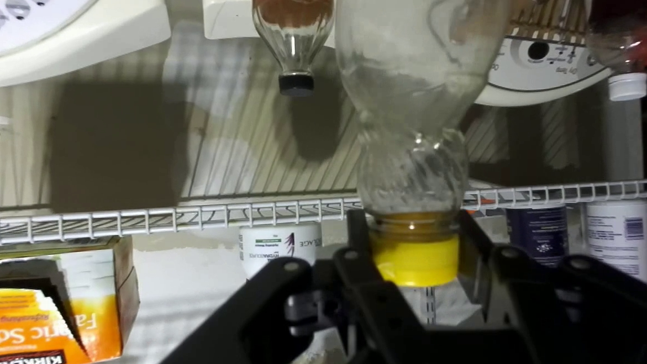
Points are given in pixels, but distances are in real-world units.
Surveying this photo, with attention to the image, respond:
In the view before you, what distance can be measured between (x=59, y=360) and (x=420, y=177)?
46.2cm

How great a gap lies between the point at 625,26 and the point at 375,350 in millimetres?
430

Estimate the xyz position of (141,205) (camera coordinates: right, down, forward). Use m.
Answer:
(-0.309, 0.040, 0.700)

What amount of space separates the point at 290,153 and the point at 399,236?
0.609 metres

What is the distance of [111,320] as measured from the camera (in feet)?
1.471

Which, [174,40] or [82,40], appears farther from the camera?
[174,40]

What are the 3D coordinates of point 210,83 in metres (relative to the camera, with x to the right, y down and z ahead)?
(-0.194, -0.169, 0.701)

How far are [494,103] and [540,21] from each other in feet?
0.446

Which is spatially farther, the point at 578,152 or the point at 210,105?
the point at 578,152

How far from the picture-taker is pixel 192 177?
713 millimetres

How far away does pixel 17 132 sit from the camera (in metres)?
0.650

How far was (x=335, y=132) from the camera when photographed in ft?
2.468

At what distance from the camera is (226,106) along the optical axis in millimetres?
711

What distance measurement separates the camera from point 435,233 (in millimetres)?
144

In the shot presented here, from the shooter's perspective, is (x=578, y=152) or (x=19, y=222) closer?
(x=19, y=222)

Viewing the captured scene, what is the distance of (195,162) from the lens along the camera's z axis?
0.712 m

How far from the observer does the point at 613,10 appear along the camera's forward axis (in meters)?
0.369
